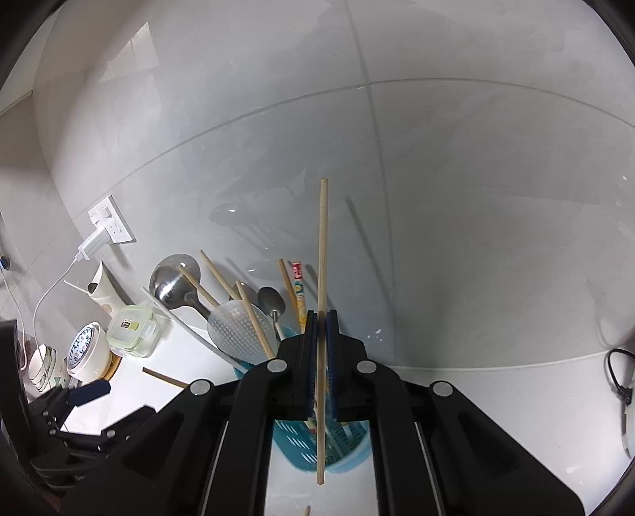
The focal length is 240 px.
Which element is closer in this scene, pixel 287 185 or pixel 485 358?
pixel 287 185

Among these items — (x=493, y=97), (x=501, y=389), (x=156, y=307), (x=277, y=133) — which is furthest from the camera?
(x=156, y=307)

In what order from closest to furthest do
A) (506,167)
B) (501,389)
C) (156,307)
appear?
(506,167), (501,389), (156,307)

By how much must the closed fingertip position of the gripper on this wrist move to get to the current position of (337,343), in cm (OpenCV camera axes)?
(0.4, -0.2, -3.4)

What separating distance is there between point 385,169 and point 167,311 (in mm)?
225

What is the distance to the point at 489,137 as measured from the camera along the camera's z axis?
11.0 centimetres

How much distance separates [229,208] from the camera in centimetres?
21.1

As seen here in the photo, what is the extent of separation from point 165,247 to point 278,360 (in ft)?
0.982

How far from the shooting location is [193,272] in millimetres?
216

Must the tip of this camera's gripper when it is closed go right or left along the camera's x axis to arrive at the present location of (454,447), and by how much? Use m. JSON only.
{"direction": "right", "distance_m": 0.033}

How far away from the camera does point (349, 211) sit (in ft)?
0.589

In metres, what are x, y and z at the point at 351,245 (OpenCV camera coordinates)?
(0.022, -0.011, 0.200)

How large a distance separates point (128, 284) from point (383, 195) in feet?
2.123

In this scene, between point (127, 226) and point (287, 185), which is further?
point (127, 226)

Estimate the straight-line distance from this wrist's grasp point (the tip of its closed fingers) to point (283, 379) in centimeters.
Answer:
5.6

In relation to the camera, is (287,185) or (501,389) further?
(501,389)

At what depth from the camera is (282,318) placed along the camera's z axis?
280 mm

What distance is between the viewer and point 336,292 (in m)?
0.244

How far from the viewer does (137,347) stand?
39.3cm

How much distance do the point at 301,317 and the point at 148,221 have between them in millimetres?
249

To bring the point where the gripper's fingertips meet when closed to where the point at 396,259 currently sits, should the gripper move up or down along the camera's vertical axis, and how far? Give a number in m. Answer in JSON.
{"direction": "up", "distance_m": 0.036}

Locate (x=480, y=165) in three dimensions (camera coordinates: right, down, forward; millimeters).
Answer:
(100, -59, 125)

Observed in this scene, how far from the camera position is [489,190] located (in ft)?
0.433

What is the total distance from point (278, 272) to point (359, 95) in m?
0.182

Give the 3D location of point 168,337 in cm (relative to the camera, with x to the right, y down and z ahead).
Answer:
(-36.4, 18.4, 46.6)

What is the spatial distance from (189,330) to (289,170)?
0.580 ft

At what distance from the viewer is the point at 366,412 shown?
2.65 inches
